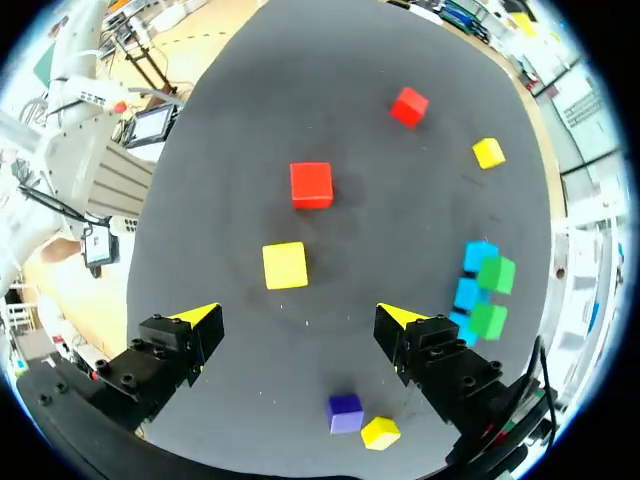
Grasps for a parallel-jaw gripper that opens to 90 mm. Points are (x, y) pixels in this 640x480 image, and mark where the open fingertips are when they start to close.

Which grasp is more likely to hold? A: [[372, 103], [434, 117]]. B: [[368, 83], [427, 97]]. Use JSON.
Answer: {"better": "A", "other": "misses"}

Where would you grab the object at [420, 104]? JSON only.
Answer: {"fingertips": [[387, 98], [426, 124]]}

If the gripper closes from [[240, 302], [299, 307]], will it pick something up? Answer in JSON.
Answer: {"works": false, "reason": "misses"}

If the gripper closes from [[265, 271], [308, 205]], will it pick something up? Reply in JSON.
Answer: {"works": false, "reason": "finger_hits_object"}

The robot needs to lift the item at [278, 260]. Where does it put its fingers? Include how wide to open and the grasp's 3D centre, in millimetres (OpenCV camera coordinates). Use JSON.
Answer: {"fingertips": [[256, 266], [317, 262]], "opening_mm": 50, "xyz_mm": [-16, 25, 170]}

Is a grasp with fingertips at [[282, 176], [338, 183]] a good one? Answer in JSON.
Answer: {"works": true}

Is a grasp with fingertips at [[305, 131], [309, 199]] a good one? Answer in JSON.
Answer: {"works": false, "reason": "finger_hits_object"}

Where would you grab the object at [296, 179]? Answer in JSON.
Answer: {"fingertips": [[279, 191], [340, 189]]}

